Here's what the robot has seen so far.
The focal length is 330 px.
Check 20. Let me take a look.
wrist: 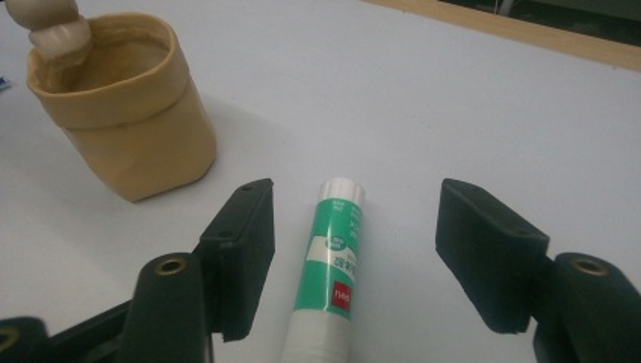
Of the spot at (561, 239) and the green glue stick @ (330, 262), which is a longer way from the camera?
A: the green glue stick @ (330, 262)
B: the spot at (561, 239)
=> B
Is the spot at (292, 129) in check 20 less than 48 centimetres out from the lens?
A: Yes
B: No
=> A
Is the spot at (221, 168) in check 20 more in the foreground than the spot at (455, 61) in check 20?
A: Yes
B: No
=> A
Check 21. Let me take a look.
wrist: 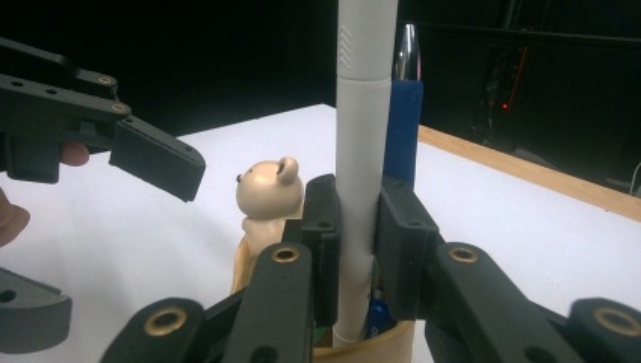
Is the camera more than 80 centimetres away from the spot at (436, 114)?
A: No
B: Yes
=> B
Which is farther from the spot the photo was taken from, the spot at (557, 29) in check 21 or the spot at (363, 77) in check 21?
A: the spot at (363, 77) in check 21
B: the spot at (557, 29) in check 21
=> B
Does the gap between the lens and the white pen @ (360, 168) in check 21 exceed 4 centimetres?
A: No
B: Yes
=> B
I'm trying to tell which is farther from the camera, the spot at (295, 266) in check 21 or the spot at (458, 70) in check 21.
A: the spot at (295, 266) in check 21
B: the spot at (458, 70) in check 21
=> B
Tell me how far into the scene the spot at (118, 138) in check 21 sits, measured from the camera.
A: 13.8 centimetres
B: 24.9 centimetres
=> A
